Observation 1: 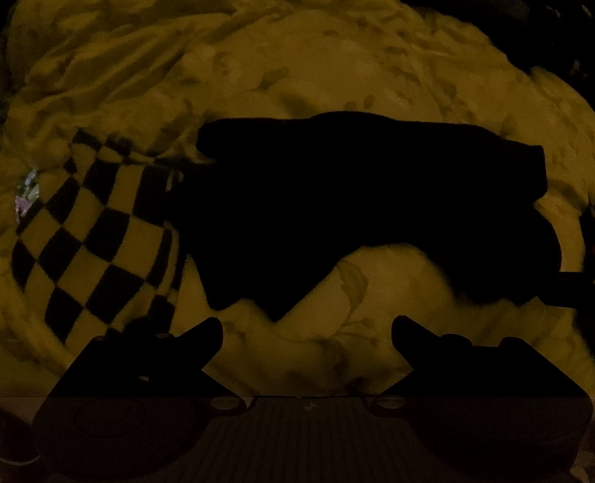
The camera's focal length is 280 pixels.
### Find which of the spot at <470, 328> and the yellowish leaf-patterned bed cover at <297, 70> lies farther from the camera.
the yellowish leaf-patterned bed cover at <297, 70>

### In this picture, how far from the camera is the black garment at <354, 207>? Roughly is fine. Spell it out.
two hundred thirty-two millimetres

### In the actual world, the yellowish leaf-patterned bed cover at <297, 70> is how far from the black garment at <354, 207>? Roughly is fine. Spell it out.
one hundred seventy-nine millimetres

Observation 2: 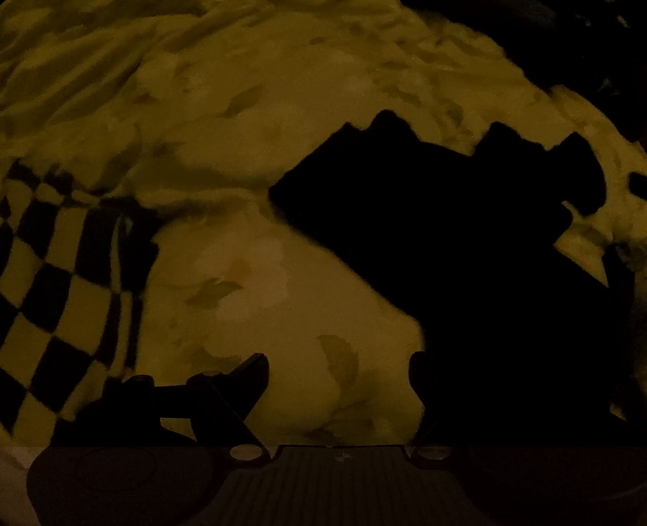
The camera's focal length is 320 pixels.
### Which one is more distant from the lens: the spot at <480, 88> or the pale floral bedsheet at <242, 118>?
the spot at <480, 88>

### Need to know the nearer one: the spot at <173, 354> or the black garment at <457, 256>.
the spot at <173, 354>

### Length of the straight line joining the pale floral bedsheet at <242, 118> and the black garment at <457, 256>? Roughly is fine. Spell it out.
two hundred ten millimetres

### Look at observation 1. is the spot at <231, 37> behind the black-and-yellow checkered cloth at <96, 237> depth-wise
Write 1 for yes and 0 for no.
1

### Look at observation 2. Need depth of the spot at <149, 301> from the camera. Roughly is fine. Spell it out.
two hundred twenty-four millimetres

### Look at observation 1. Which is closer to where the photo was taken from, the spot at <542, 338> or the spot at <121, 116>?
the spot at <542, 338>

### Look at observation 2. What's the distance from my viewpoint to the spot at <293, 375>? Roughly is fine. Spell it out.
one hundred eighty-three millimetres

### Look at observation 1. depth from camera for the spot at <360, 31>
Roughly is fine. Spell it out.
three hundred nineteen millimetres

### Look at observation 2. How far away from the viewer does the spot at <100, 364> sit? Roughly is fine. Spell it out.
one hundred ninety-seven millimetres

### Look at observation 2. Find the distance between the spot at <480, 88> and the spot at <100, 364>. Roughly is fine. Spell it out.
four hundred eighty-five millimetres

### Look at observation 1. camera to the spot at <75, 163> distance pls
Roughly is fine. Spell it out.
two hundred sixty-six millimetres

